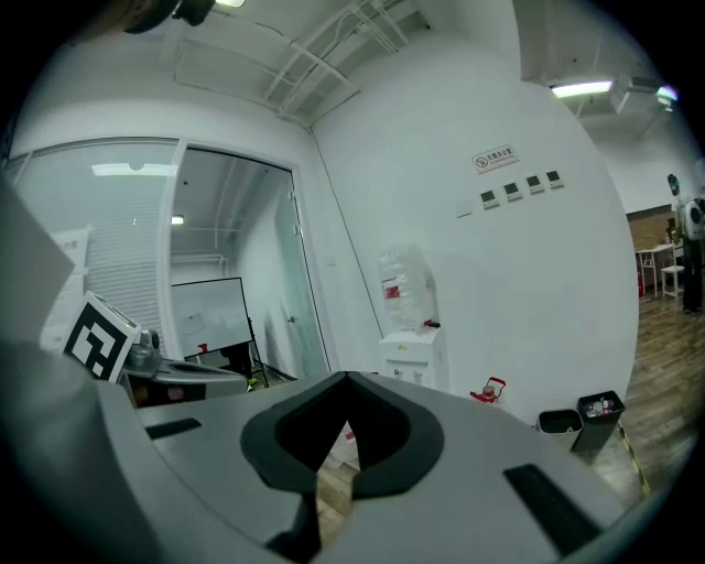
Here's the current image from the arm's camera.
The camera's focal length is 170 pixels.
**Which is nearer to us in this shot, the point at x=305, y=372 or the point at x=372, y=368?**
the point at x=372, y=368

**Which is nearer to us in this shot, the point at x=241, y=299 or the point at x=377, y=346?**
the point at x=377, y=346

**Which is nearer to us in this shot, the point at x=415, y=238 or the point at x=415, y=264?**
the point at x=415, y=264

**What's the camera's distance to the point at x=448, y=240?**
about 0.9 metres

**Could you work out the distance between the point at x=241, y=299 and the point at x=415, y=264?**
about 2.1 metres

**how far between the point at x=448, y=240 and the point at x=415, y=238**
about 0.2 metres

